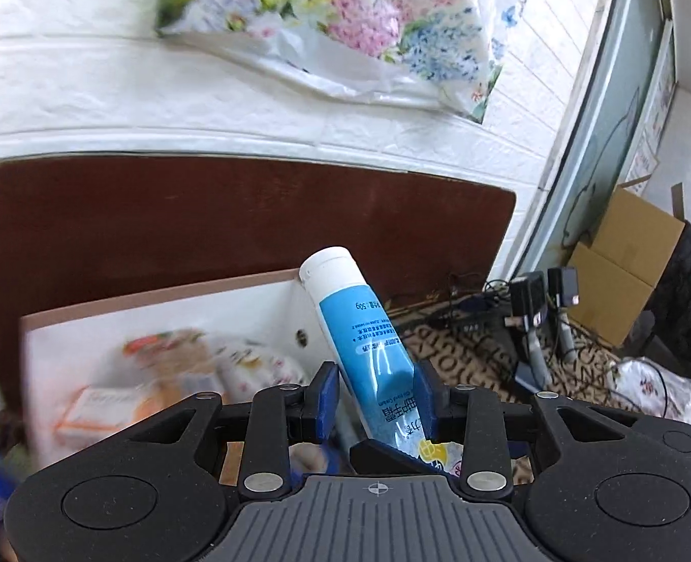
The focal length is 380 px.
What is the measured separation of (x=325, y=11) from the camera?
28.3 cm

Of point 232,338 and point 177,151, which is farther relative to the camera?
point 232,338

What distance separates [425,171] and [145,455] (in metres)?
0.54

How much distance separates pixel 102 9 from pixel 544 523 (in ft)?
1.18

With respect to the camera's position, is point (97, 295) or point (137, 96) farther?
point (97, 295)

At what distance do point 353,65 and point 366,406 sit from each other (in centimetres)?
32.6

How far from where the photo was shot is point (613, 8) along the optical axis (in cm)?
63.8

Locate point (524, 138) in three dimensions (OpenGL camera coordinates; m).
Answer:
(0.372, 0.303, -0.696)

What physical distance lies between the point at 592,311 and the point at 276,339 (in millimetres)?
1318

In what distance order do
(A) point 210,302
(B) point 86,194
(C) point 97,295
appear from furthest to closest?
1. (A) point 210,302
2. (C) point 97,295
3. (B) point 86,194

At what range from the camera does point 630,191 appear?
1.14 meters

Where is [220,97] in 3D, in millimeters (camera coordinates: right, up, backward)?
(-115, 164, -303)

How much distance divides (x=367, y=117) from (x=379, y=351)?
355 millimetres

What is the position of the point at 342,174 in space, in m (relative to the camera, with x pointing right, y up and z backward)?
(-0.004, 0.118, -0.412)

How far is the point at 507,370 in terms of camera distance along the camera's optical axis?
0.54m

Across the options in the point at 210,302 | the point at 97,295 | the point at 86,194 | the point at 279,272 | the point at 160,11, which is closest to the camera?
the point at 160,11

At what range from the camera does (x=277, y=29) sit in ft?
0.85

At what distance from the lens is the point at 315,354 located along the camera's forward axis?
1.403ft

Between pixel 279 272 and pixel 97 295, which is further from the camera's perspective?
pixel 279 272

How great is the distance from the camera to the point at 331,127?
39.9cm

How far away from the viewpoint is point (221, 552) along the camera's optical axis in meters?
0.04

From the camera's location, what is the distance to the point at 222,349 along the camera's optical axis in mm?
370

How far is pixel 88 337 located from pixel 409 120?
0.45 metres
